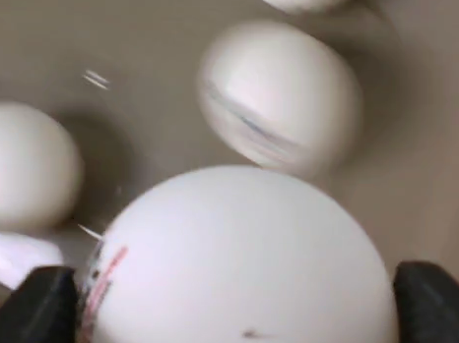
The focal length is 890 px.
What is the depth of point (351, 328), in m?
0.101
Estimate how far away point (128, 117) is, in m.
0.301
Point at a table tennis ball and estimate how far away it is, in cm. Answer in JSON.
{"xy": [238, 300], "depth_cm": 9.9}
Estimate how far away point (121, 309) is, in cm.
10.2
